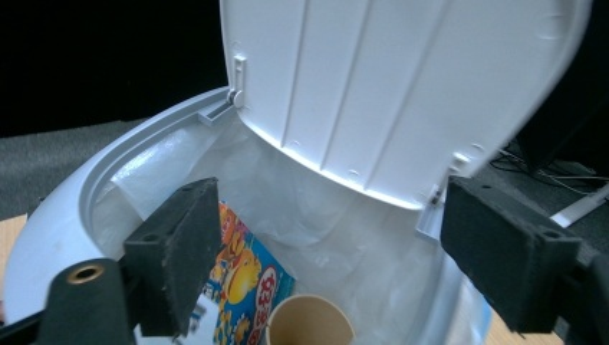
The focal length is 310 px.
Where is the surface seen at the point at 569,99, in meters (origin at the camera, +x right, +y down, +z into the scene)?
(1.130, -0.308, 1.319)

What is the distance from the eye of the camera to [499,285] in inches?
2.90

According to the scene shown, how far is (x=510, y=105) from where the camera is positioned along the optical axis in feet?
0.452

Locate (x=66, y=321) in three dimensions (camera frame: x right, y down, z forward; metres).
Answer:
(-0.037, 0.023, 0.048)

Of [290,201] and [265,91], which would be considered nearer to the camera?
[265,91]

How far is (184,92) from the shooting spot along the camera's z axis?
1330mm

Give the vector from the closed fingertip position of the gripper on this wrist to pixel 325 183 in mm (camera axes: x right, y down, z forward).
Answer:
(9, 3, 149)

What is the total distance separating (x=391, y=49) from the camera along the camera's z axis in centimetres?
15.3

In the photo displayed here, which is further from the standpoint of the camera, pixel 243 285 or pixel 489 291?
pixel 243 285

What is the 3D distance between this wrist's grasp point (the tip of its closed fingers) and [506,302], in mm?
60

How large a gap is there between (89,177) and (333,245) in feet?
0.656

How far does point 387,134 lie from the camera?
179mm

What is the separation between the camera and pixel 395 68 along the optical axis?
0.513ft

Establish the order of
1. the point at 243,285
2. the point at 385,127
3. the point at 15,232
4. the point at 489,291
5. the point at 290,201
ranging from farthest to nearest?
the point at 15,232 → the point at 290,201 → the point at 243,285 → the point at 385,127 → the point at 489,291

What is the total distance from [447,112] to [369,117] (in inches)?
1.63

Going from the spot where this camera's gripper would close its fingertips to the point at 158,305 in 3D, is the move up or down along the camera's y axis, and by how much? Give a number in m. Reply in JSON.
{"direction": "down", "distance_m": 0.022}

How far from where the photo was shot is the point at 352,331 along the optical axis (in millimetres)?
242

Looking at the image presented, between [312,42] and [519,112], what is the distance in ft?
0.353

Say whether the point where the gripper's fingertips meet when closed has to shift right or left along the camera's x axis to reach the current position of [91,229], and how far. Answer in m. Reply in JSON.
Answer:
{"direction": "left", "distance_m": 0.100}

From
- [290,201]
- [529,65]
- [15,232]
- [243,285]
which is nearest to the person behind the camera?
[529,65]

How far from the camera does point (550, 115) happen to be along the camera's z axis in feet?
4.627

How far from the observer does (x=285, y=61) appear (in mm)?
187

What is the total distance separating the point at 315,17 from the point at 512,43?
92mm

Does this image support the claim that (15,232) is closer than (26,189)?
Yes

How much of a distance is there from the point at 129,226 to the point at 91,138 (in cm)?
134.7

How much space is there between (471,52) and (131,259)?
0.483 ft

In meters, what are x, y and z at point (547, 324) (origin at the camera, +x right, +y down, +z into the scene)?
(0.053, 0.033, 0.068)
